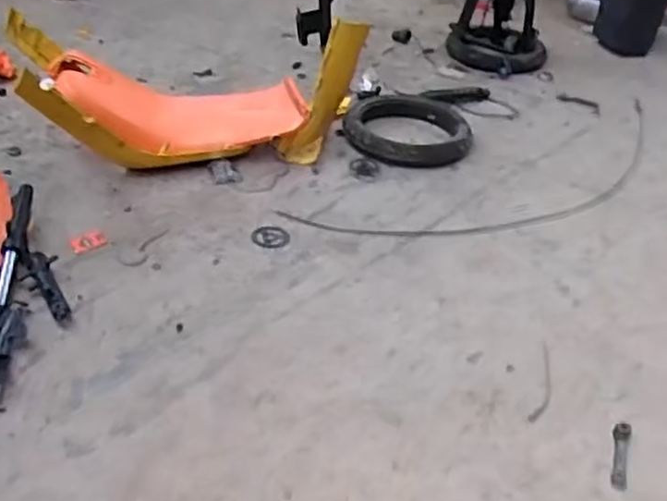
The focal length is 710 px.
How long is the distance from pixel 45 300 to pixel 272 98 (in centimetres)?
84.7

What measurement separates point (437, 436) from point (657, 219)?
99.2 centimetres

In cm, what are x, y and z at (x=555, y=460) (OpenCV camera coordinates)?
(35.8, 33.9, 115.8)

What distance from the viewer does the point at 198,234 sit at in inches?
62.94

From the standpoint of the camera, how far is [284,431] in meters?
1.141

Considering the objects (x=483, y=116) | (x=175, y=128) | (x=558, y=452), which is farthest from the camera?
(x=483, y=116)

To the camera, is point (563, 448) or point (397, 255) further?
point (397, 255)

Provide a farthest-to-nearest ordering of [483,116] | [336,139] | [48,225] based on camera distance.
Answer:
[483,116], [336,139], [48,225]

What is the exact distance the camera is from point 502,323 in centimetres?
143.2

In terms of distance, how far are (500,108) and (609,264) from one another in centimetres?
78.5

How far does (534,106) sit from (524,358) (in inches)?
46.53

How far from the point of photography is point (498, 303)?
148.3 cm

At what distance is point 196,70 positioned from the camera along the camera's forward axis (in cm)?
238.4

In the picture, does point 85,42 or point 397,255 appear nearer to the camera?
point 397,255

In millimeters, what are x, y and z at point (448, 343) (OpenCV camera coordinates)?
(219, 177, 1363)

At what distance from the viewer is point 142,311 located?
1353mm

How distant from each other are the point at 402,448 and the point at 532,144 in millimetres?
1211

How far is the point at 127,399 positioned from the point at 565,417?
2.443 ft

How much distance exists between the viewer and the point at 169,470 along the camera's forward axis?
105.8 centimetres

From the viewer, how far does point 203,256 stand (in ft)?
5.023

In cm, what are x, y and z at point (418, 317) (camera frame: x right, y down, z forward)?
(16.9, 13.3, 141.9)

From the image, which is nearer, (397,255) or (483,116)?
(397,255)

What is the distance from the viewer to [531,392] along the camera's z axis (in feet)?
4.175
